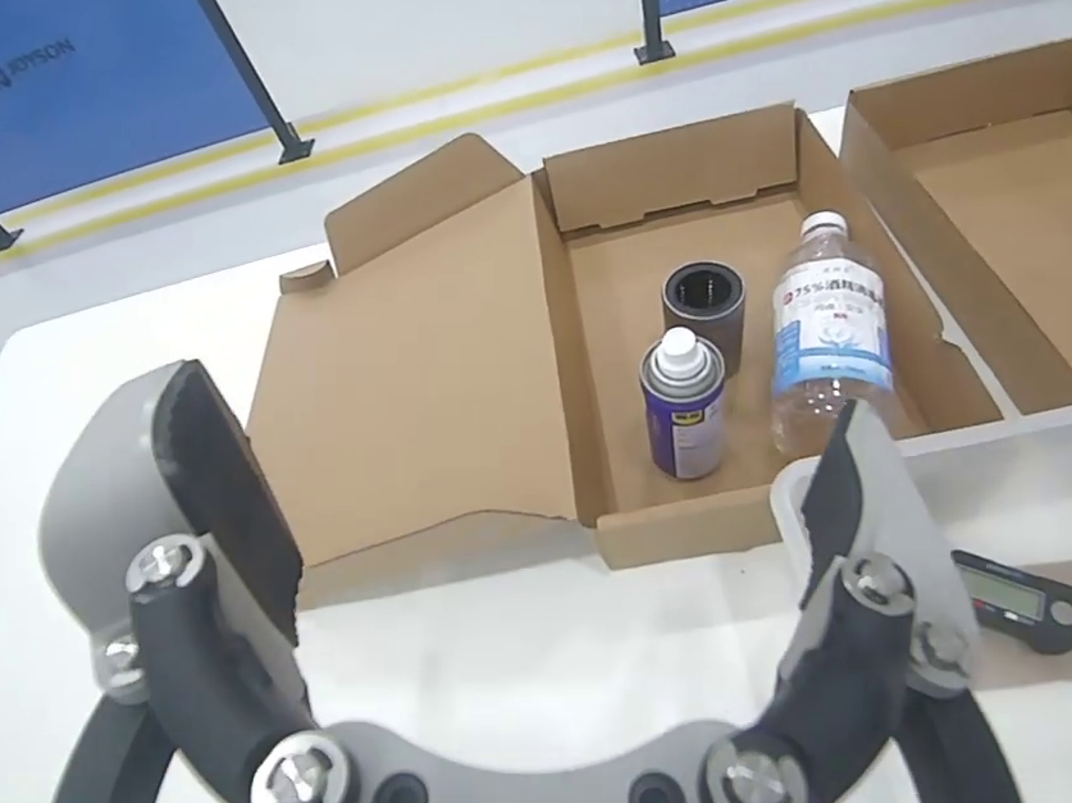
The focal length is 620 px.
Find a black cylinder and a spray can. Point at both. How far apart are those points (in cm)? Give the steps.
Black cylinder: pixel (702, 299), depth ≈ 40.1 cm
Spray can: pixel (679, 369), depth ≈ 30.8 cm
Offset in the image plane ≈ 6.0 cm
Depth offset = 40.1 - 30.8 = 9.3 cm
Distance = sqrt(offset in the image plane^2 + depth offset^2) = sqrt(6.0^2 + 9.3^2) = 11.1 cm
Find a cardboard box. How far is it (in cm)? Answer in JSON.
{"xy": [446, 397], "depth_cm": 40.7}
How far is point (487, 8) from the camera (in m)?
2.23
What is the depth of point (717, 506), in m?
0.30
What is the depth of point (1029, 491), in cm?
31.4
